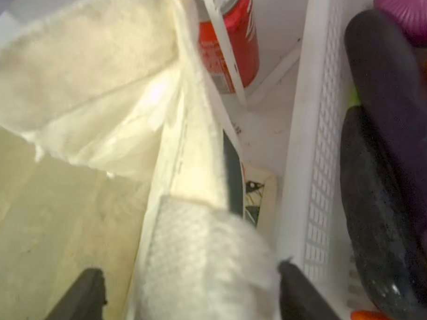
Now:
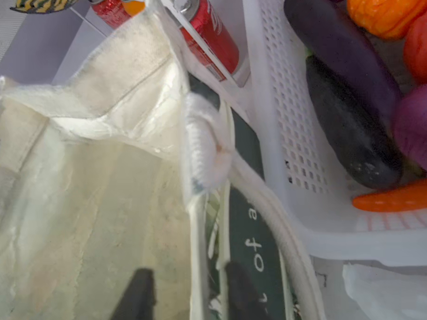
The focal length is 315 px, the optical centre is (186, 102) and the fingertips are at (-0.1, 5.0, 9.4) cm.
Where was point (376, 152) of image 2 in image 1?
[409, 272]
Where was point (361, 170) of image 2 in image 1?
[386, 297]
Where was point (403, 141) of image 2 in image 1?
out of view
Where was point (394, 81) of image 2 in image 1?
out of view
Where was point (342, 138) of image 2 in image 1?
[374, 242]
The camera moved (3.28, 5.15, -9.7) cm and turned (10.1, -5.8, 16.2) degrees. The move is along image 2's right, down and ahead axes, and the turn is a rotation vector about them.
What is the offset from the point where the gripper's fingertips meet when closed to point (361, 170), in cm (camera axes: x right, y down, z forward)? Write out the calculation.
Same point in image 1: (386, 297)
Lens distortion: small
Corrected for the turn = (386, 297) rotated by (-10.1, 5.8, -16.2) degrees = (532, 319)
Disparity in x = 532 - 361 = 171 px
Pixels from centre = 532 - 186 = 346 px
Depth = (focal length * move right - pixels from centre * move ahead) / disparity = (315 * 3.28 - 346 * (-9.7)) / 171 = (1033.2 - (-3356.2)) / 171 = 4389.4 / 171 = 25.7 cm
Right of the camera ≈ 14.3 cm
Down from the camera ≈ 5.2 cm
Offset = (right, down, depth) - fingertips = (14.3, 5.2, 25.7) - (-0.1, 5.0, 9.4) = (14.4, 0.2, 16.3) cm
Between the fingers? no
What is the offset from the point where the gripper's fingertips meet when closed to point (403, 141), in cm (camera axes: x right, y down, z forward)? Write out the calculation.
Same point in image 1: out of view, so can't triangulate
Depth ≈ 23.0 cm
Right of the camera ≈ 15.9 cm
Down from the camera ≈ 2.7 cm
Offset = (right, down, depth) - fingertips = (15.9, 2.7, 23.0) - (-0.1, 5.0, 9.4) = (16.0, -2.3, 13.6) cm
Between the fingers? no
